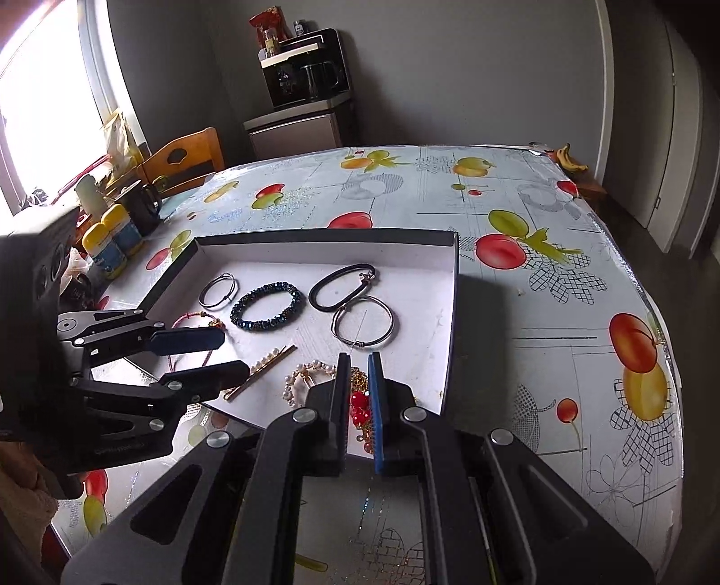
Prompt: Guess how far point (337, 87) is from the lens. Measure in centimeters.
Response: Approx. 98.0 centimeters

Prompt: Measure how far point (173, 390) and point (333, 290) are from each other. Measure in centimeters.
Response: Approx. 15.5 centimeters

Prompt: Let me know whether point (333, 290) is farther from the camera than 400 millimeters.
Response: No

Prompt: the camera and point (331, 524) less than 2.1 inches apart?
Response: No

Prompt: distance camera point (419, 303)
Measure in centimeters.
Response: Approx. 20.9 centimeters

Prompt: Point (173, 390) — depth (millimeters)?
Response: Approx. 108 millimeters

